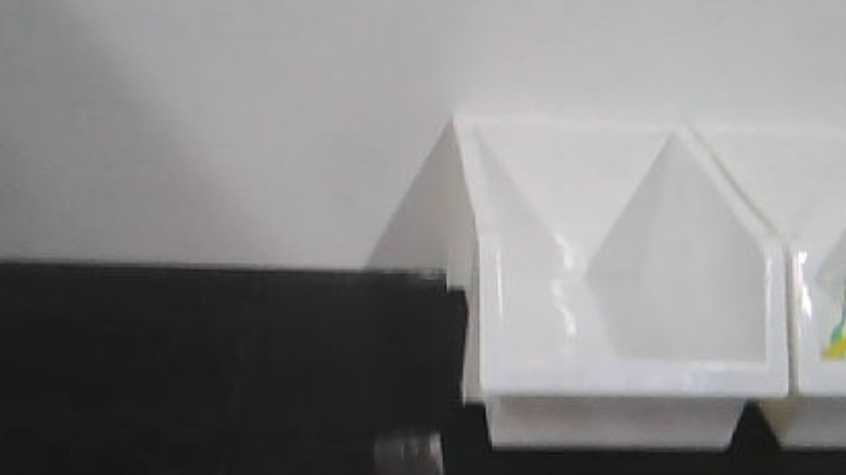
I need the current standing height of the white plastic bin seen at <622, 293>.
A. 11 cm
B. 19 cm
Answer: A
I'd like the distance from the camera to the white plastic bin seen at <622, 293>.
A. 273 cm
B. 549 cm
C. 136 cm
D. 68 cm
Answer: D
